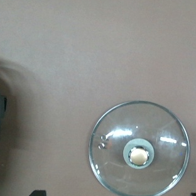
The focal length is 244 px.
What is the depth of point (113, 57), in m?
0.574
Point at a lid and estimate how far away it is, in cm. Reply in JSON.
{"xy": [139, 149], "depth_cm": 52.7}
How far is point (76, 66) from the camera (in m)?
0.573
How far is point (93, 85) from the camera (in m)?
0.576
